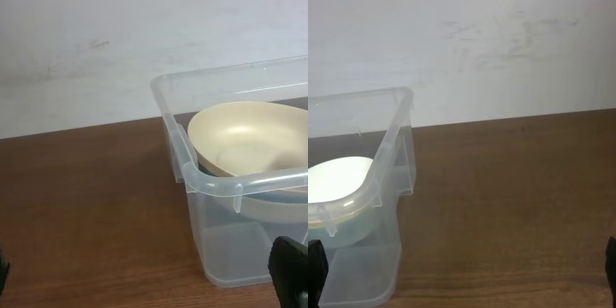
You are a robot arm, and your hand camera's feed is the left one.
As far as I can tell, the large bowl at [276, 140] is 40.1 centimeters from the camera.
Relative to my fingers, the large bowl at [276, 140] is on my right.
